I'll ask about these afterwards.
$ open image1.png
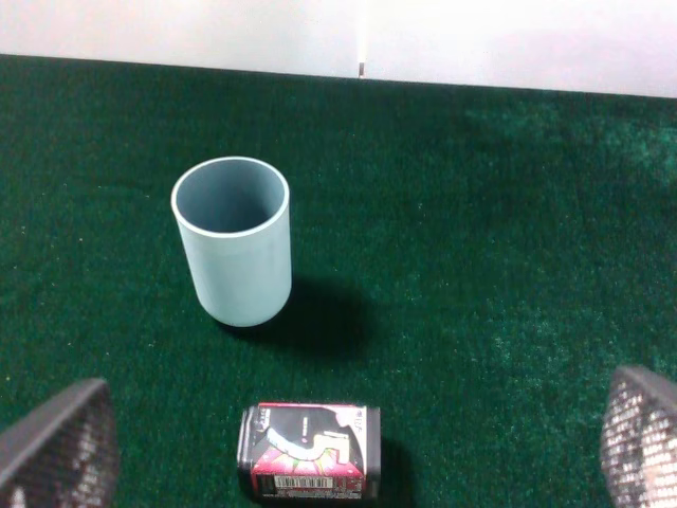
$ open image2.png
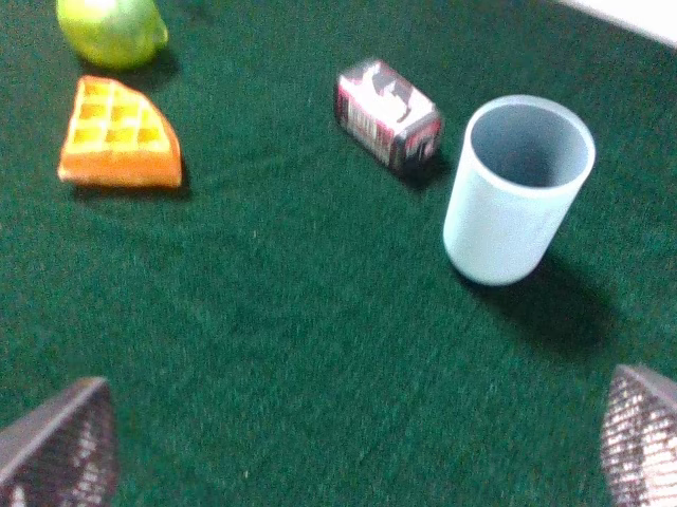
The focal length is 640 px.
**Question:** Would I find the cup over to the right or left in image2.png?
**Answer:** Right.

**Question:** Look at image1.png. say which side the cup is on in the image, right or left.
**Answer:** Left.

